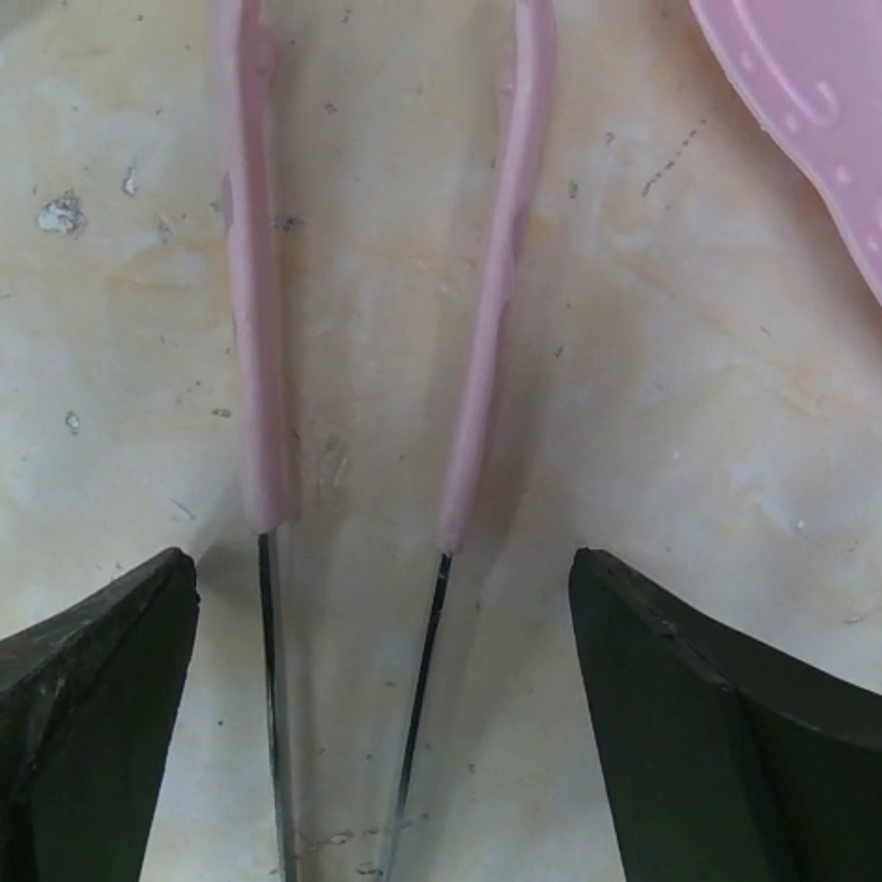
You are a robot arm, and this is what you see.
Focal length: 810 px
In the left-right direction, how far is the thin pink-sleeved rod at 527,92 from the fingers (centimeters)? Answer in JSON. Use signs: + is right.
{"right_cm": 2.6}
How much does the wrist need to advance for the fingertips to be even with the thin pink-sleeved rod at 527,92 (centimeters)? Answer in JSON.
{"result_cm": 6.8}
